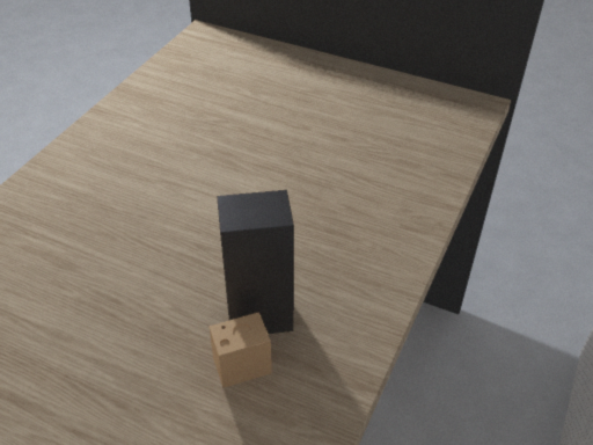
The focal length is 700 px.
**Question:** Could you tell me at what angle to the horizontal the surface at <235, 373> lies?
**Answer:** 90°

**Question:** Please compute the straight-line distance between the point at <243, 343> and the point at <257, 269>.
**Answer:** 0.096 m

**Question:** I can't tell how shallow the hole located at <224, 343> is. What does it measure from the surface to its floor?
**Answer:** 0.004 m

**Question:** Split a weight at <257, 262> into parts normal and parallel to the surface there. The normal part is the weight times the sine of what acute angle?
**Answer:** 0°

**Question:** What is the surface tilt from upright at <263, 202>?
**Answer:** 90°

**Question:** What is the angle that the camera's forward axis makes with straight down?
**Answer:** 46°

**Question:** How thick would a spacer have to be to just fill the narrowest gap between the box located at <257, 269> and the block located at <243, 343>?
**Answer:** 0.017 m

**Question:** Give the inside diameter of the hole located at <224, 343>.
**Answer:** 0.013 m

